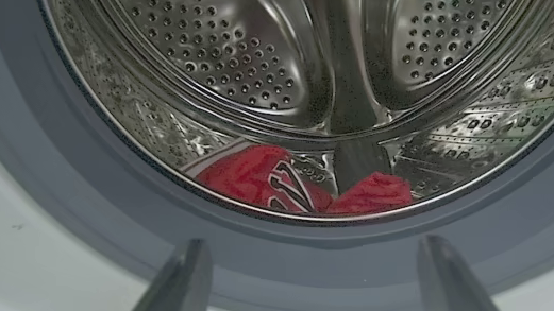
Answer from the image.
Depth comparison of the spot at pixel column 255, row 306 and the spot at pixel column 405, row 14: the farther is the spot at pixel column 405, row 14.
Comparing how far the spot at pixel column 302, row 276 and the spot at pixel column 381, row 204 are from the camera, the nearer is the spot at pixel column 302, row 276.
The camera sees the spot at pixel column 50, row 236 at a depth of 26.9 cm.
The distance from the camera to the spot at pixel column 313, row 308 is 28.7 cm.
Measured from the camera, the spot at pixel column 62, row 83 is 29.5 cm away.
The actual distance between the spot at pixel column 255, row 306 and the spot at pixel column 405, row 14 is close to 42.4 cm.
